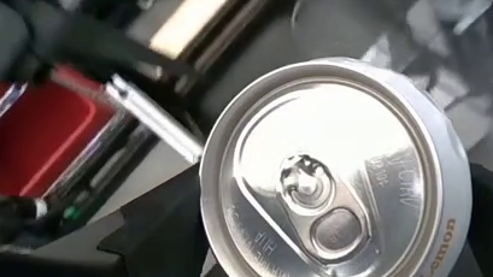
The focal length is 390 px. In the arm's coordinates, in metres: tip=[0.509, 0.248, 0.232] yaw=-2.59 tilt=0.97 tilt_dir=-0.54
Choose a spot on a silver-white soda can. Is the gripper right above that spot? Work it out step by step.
Silver-white soda can: pixel (335, 172)
Where the gripper would land: (337, 173)
Error right in the image ≈ 0.012 m
Error up in the image ≈ -0.007 m
Image right, in the arm's axes = (cos(yaw), sin(yaw)) = (cos(-2.59), sin(-2.59)) = (-0.852, -0.524)
Image up, in the arm's axes = (-sin(yaw), cos(yaw)) = (0.524, -0.852)
Move = error right × image right + error up × image up = 0.012 × (-0.852, -0.524) + (-0.007) × (0.524, -0.852) = (-0.014, 0.000) m
Goal = tip + move = (0.509, 0.248) + (-0.014, 0.000) = (0.495, 0.248) m
Distance to move = √((-0.014)² + 0.000²) = 0.014 m
Lined up (within 0.02 m)? 0.014 < 0.02, so yes
